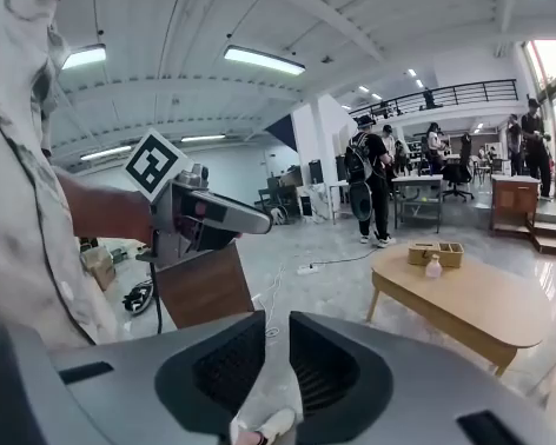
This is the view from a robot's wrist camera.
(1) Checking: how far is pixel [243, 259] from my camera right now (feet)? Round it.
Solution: 9 feet
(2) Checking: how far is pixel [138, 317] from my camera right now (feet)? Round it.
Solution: 6 feet
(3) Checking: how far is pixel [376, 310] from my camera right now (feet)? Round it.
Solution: 4 feet
